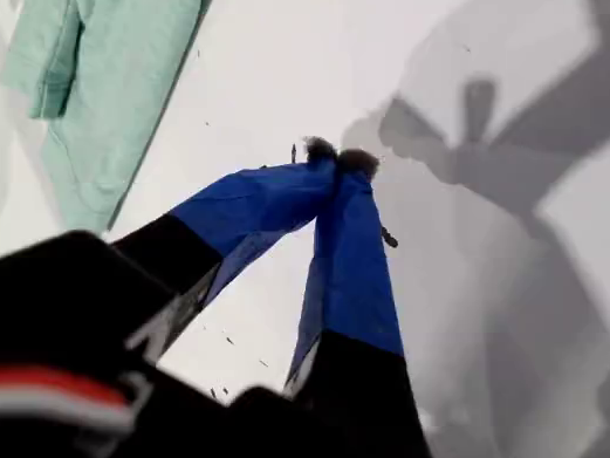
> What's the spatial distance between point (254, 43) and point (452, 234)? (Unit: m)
distance from point (254, 43) to point (452, 234) is roughly 0.101 metres
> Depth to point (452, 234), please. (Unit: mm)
The estimated depth of point (452, 234) from the camera is 176 millimetres.
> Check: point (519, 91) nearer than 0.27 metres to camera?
Yes
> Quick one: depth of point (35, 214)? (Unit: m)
Point (35, 214) sits 0.349 metres from the camera.
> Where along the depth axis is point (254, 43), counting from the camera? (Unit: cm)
The camera sees point (254, 43) at a depth of 21.2 centimetres.
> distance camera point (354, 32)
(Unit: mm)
Point (354, 32) sits 184 millimetres from the camera.
